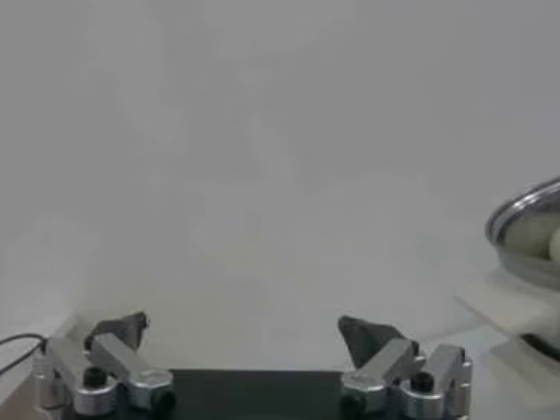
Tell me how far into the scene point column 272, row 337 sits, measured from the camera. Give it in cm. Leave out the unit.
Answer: 71.6
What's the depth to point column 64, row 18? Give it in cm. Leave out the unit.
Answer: 64.5
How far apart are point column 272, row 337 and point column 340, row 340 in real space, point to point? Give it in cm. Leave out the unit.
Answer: 9.6
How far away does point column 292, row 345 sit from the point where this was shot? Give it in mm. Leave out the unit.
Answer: 719
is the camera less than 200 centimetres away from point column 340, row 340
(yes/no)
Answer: Yes
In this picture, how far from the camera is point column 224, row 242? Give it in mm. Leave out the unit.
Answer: 694
